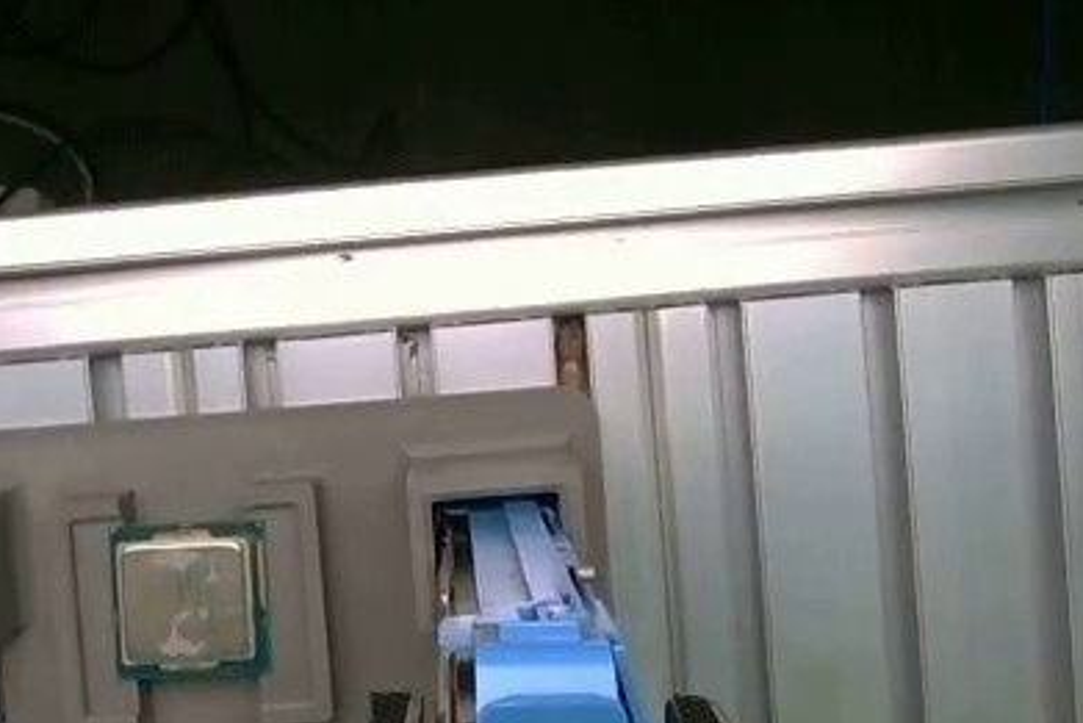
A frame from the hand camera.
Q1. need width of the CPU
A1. 1.5 in

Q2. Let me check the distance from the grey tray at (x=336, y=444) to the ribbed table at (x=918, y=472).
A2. 5.9 in

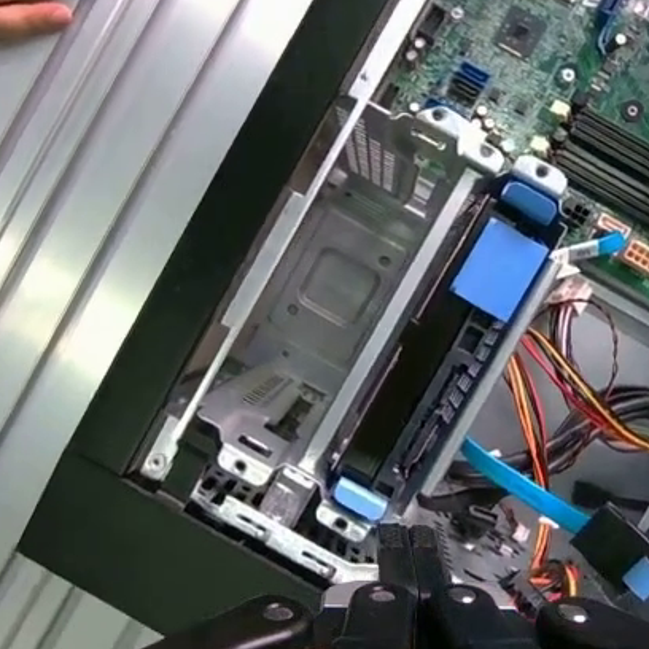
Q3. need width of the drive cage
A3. 3.4 in

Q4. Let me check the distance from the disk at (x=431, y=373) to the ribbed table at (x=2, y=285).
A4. 11.1 in

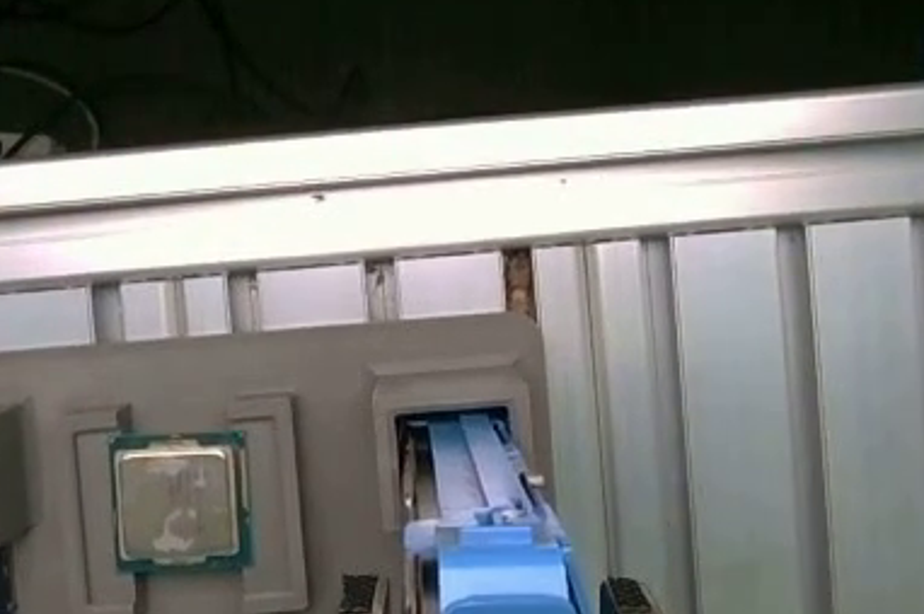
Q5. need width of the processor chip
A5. 1.4 in

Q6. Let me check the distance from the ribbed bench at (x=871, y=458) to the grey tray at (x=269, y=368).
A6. 7.0 in

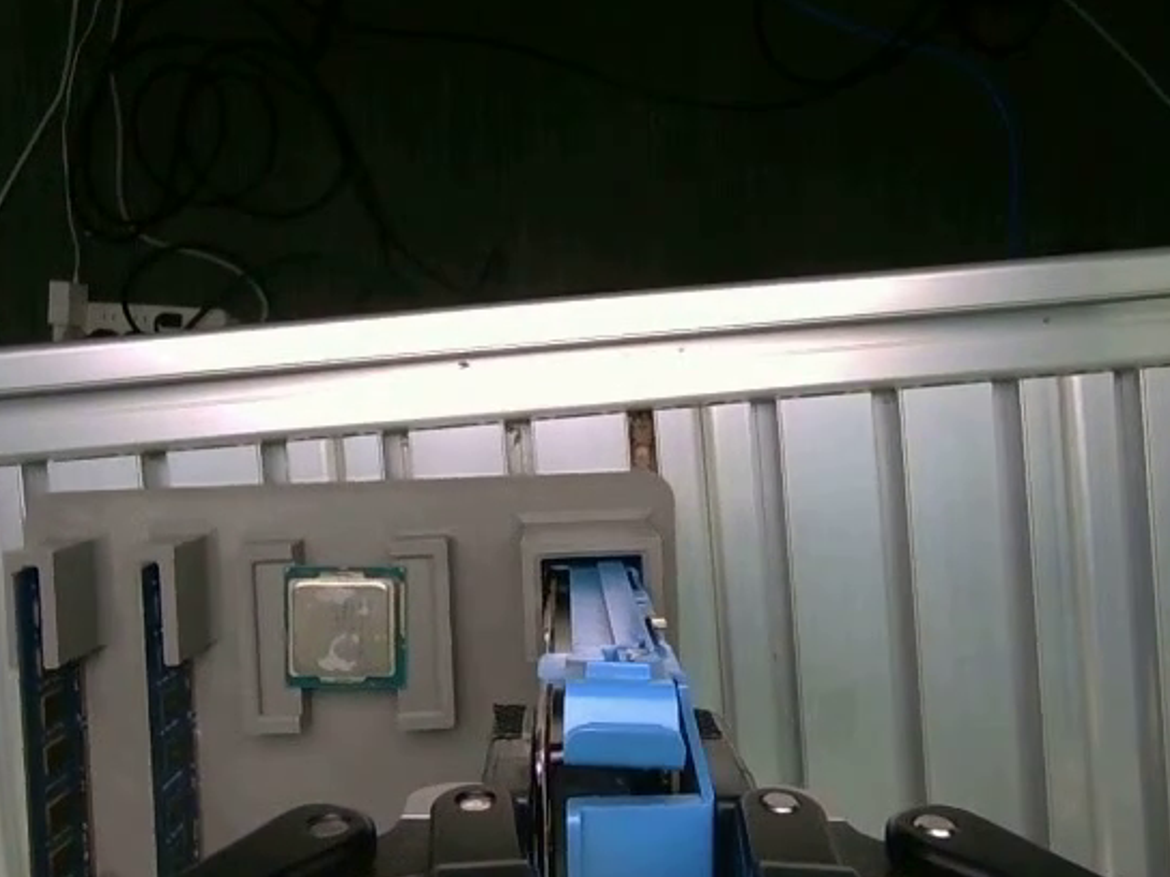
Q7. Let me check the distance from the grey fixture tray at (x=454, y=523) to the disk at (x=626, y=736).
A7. 6.2 in

